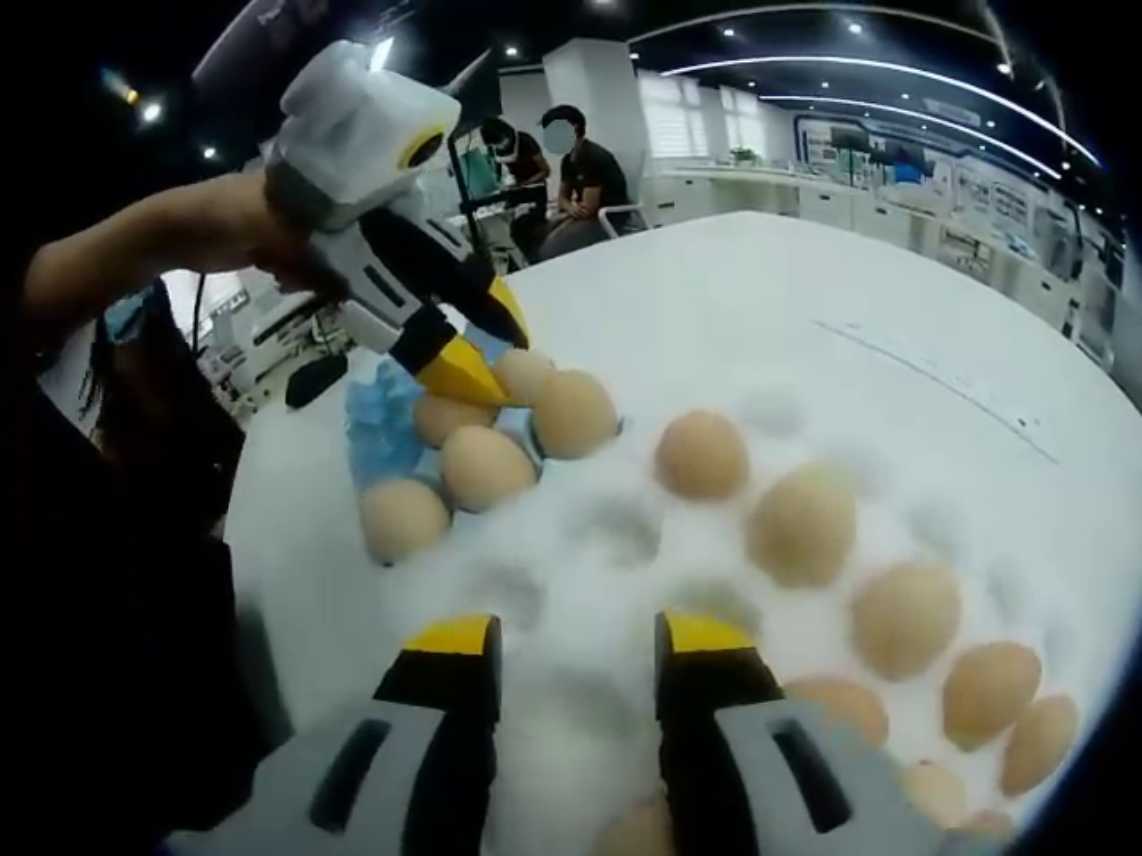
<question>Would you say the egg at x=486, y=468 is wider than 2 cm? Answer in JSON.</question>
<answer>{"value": true}</answer>
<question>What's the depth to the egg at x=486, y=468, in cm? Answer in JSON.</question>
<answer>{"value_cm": 16}</answer>
